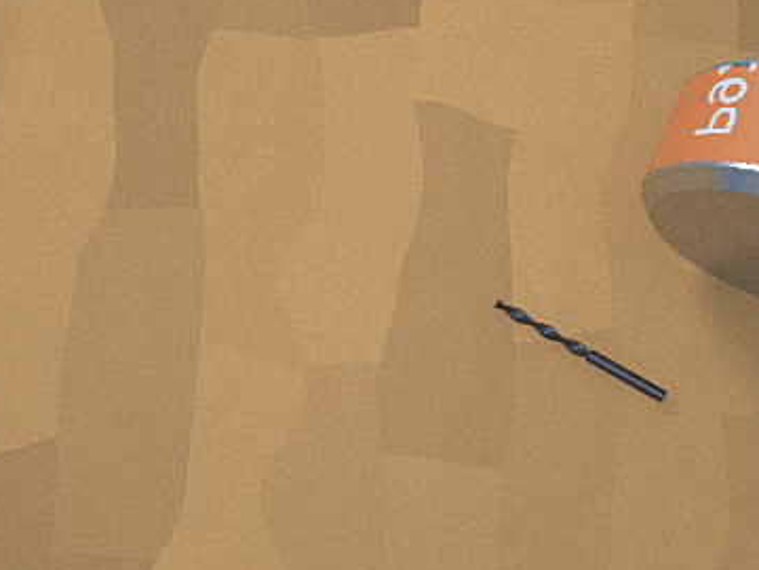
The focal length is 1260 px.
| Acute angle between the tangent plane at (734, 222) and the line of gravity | 0° |
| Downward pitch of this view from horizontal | 77° |
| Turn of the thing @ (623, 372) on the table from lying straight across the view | 31° |
